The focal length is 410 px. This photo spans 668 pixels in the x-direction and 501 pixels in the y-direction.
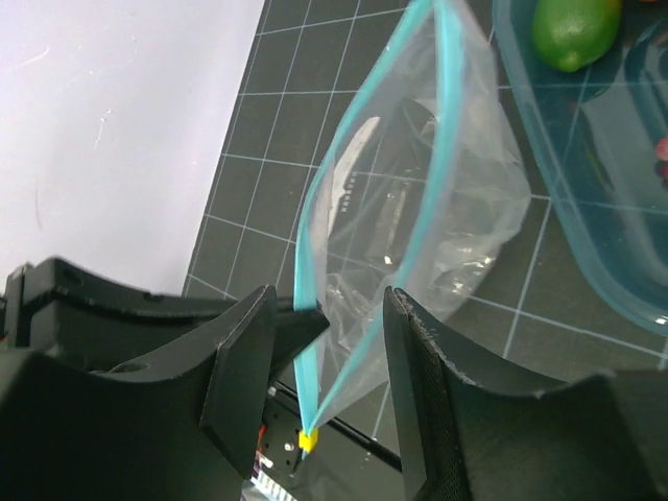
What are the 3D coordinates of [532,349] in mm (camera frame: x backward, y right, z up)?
(-362, 176, -88)

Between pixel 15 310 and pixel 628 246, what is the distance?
1.312 ft

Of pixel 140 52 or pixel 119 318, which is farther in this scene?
pixel 140 52

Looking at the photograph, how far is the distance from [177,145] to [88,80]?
0.16m

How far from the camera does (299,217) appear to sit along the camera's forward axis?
56.9cm

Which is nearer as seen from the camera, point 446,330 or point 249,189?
point 446,330

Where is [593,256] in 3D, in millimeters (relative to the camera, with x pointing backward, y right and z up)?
(-280, 178, -4)

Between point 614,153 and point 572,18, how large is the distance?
11.8 cm

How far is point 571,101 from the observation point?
375 millimetres

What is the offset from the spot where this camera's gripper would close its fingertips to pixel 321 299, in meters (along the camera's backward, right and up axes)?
(-0.058, -0.004, -0.007)

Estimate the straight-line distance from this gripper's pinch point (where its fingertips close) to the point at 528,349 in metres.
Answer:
0.29

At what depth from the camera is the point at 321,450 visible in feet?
1.56

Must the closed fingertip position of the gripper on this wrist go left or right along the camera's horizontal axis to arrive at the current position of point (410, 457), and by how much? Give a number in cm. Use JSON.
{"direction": "right", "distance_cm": 2.2}

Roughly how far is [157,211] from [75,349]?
62.4 cm

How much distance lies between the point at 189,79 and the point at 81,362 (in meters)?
0.67

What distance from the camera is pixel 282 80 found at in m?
0.64

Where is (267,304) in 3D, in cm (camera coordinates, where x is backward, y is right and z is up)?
(-13.2, -2.2, -1.7)

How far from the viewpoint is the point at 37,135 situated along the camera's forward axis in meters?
0.56

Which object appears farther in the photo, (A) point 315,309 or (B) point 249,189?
(B) point 249,189

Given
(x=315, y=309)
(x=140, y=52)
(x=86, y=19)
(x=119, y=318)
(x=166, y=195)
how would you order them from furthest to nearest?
(x=166, y=195)
(x=140, y=52)
(x=86, y=19)
(x=315, y=309)
(x=119, y=318)

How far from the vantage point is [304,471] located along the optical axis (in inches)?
19.10

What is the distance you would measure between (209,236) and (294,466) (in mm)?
385

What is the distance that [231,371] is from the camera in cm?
9.0

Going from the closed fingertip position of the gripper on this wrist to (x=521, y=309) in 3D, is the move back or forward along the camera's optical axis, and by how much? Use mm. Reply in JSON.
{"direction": "forward", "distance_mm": 224}

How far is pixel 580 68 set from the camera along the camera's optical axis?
37.5cm

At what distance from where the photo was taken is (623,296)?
26.5 cm

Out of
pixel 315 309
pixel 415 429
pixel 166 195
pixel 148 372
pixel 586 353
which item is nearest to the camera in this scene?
pixel 148 372
